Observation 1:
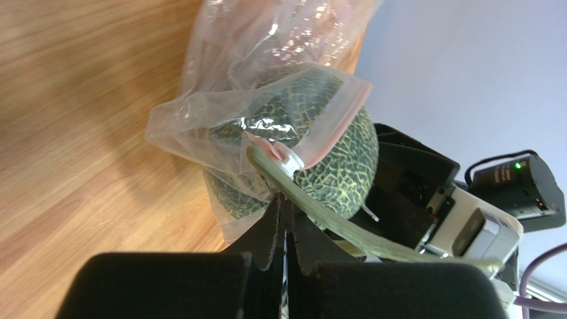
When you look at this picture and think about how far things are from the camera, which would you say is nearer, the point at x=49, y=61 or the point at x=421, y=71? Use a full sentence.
Of the point at x=49, y=61 and the point at x=421, y=71, nearest the camera position is the point at x=49, y=61.

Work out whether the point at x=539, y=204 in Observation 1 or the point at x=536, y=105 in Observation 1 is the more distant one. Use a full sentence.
Of the point at x=539, y=204 in Observation 1 and the point at x=536, y=105 in Observation 1, the one sitting further away is the point at x=536, y=105 in Observation 1.

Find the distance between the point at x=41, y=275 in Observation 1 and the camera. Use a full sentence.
Along the camera's viewing axis, the point at x=41, y=275 in Observation 1 is 0.141 m out.

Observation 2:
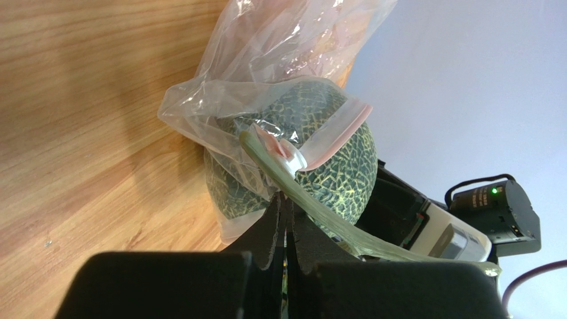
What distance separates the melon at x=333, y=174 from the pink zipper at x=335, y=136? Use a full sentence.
Between the melon at x=333, y=174 and the pink zipper at x=335, y=136, the distance is 0.021 m.

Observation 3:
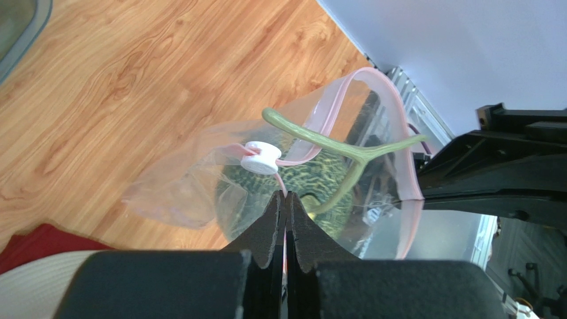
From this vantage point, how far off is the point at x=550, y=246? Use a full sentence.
From the lens, the point at x=550, y=246 is about 3.042 m away.

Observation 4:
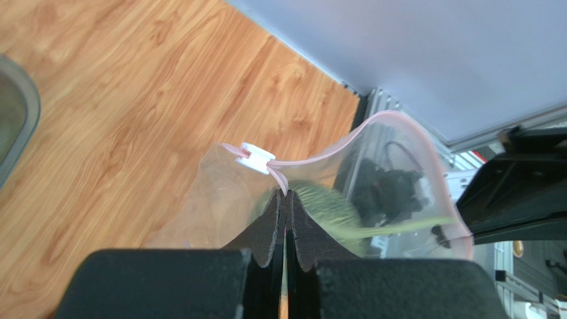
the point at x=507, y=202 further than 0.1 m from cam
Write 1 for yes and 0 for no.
1

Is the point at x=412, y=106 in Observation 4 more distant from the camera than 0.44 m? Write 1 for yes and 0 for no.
1

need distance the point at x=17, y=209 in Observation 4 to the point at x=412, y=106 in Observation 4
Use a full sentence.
The distance separating the point at x=17, y=209 in Observation 4 and the point at x=412, y=106 in Observation 4 is roughly 0.817 m.

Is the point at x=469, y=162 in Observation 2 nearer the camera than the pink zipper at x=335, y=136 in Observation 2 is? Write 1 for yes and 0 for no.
0

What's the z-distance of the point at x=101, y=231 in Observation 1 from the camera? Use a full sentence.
Seen from the camera, the point at x=101, y=231 in Observation 1 lies at a depth of 0.163 m.

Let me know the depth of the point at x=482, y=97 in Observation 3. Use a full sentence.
The z-distance from the camera to the point at x=482, y=97 in Observation 3 is 0.682 m.

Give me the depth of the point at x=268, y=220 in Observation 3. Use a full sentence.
The camera is separated from the point at x=268, y=220 in Observation 3 by 0.101 m.

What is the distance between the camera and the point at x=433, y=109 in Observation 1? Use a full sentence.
In camera coordinates, the point at x=433, y=109 in Observation 1 has a depth of 0.608 m.

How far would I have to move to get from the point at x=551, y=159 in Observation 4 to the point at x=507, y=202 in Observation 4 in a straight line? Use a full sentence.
The distance separating the point at x=551, y=159 in Observation 4 and the point at x=507, y=202 in Observation 4 is roughly 0.038 m.

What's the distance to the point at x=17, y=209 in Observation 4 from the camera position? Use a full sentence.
Judging by eye, the point at x=17, y=209 in Observation 4 is 0.361 m from the camera.

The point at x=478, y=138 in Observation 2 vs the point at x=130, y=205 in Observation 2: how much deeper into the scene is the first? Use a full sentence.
Depth-wise, the point at x=478, y=138 in Observation 2 exceeds the point at x=130, y=205 in Observation 2 by 0.435 m.

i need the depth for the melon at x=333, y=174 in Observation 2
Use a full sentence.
The melon at x=333, y=174 in Observation 2 lies at roughly 0.156 m from the camera.

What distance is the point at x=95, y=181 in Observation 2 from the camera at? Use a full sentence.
The camera depth at the point at x=95, y=181 in Observation 2 is 0.137 m.

